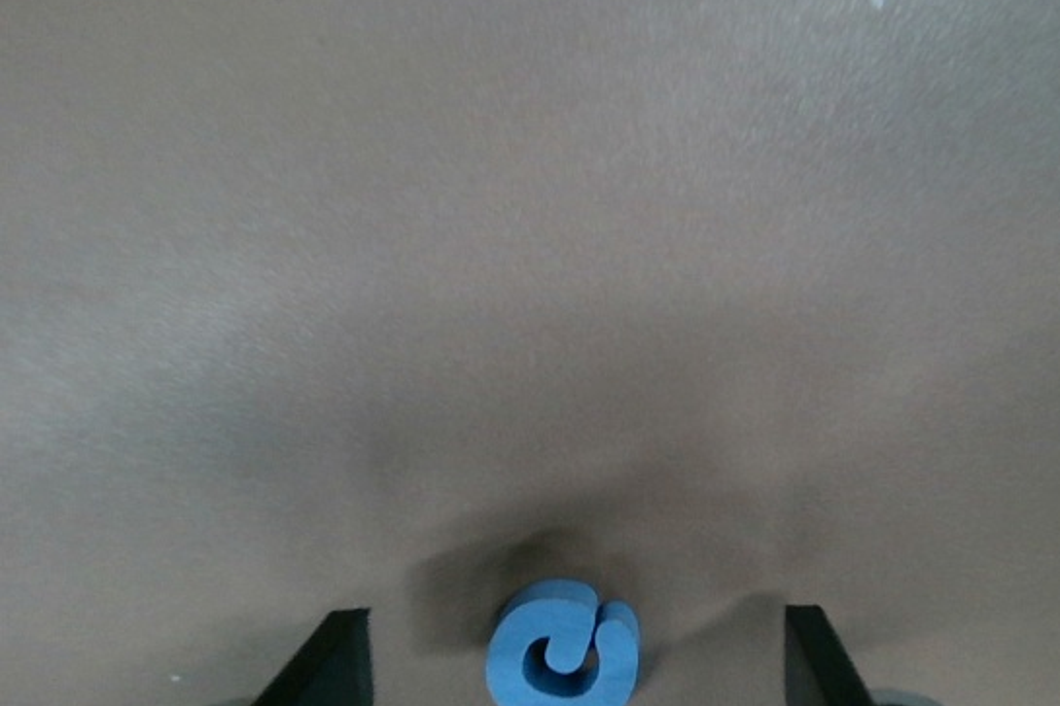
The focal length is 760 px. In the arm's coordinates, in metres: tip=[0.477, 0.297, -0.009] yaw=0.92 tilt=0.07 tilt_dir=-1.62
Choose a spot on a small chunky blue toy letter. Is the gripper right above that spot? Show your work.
Small chunky blue toy letter: pixel (547, 683)
Where the gripper would land: (576, 625)
Offset right in the image ≈ -0.006 m
Offset up in the image ≈ -0.008 m
Image right, in the arm's axes = (cos(yaw), sin(yaw)) = (cos(0.92), sin(0.92)) = (0.606, 0.796)
Image up, in the arm's axes = (-sin(yaw), cos(yaw)) = (-0.796, 0.606)
Move = offset right * image right + offset up * image up = -0.006 * (0.606, 0.796) + (-0.008) * (-0.796, 0.606) = (0.003, -0.010) m
Target = tip + move = (0.477, 0.297) + (0.003, -0.010) = (0.480, 0.287) m
Length of the move = sqrt(0.003^2 + (-0.010)^2) = 0.010 m
Lined up (within 0.02 m)? 0.010 < 0.02, so yes
